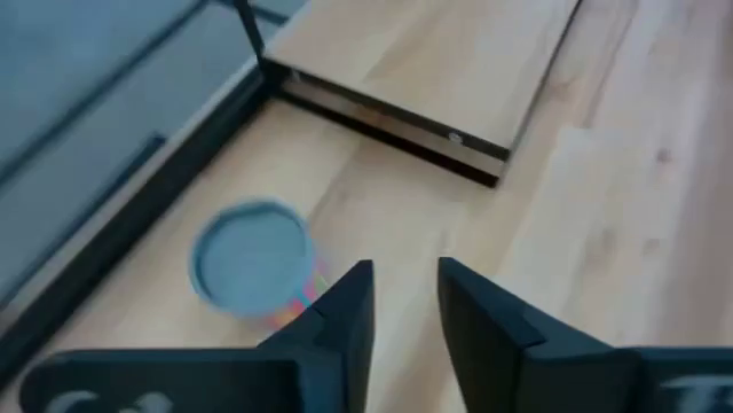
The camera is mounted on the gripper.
the wooden plank at (435, 57) distance (gripper tips): 20.8 centimetres
